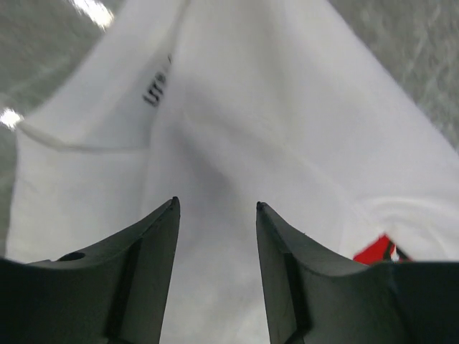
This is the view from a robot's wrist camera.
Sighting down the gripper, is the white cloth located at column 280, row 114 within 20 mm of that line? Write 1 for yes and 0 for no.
0

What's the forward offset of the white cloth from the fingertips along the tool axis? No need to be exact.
~93 mm

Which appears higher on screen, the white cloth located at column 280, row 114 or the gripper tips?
the white cloth located at column 280, row 114

